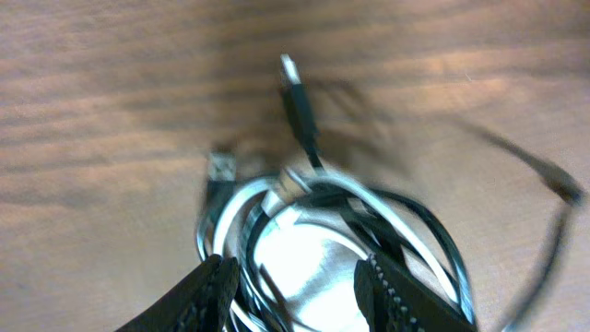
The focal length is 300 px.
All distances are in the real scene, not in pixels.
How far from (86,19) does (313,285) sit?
0.184 m

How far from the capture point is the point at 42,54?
149 millimetres

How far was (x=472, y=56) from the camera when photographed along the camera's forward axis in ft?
0.521

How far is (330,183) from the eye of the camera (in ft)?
0.496

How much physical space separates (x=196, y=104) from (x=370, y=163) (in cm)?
9.8

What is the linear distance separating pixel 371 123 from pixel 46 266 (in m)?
0.195

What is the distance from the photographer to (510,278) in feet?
0.585

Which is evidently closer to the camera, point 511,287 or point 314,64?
point 314,64

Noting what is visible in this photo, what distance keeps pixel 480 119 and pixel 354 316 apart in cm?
13.4

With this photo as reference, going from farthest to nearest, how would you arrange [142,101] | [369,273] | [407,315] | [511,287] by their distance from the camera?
[511,287] > [142,101] > [369,273] > [407,315]

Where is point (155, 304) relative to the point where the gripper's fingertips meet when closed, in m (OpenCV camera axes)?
(-0.030, -0.004, -0.031)

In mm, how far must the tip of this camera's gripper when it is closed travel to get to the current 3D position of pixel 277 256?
75

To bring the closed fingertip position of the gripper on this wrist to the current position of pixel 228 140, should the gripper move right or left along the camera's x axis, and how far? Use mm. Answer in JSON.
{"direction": "left", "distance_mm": 36}

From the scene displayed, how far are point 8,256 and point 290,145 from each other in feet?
0.544

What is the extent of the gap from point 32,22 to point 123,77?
4.9 cm

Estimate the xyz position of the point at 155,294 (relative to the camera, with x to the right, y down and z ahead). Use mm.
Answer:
(-81, 73, 169)

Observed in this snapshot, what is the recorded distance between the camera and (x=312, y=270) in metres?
0.171

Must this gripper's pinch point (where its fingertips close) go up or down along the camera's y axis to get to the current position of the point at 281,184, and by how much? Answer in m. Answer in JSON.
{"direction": "up", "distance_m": 0.024}

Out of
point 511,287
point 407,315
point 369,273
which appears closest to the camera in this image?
point 407,315

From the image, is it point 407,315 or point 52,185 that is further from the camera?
point 52,185

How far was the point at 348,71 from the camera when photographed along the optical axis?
0.515 feet

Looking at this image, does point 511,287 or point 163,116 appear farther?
point 511,287

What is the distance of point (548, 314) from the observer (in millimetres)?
183

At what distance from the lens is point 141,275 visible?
167 millimetres

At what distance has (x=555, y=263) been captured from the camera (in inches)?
7.02

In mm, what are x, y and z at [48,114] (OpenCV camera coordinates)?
(-129, -27, 153)

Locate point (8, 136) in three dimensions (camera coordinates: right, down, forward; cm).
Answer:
(-14.9, -1.5, 15.4)
